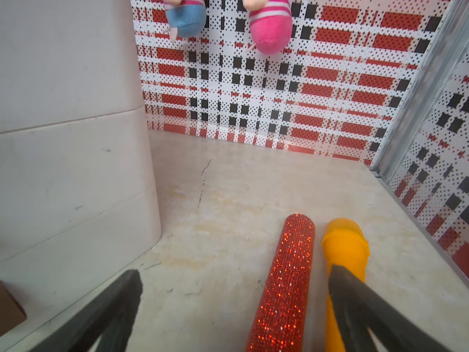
Operator: In the wrist camera image, does the gripper need to move up or down to point straight at the red glitter microphone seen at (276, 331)? Reply in plain English.
Robot: In my own camera frame, to point at the red glitter microphone I have to go down.
Operator: Camera view: the red glitter microphone left or right of the gripper? Reply in plain English.
Robot: With respect to the fingers, the red glitter microphone is located on the right.
Operator: please estimate depth for the red glitter microphone
(Unit: cm) Reply in plain English.
Robot: From where the picture was taken, the red glitter microphone is about 15.1 cm away.
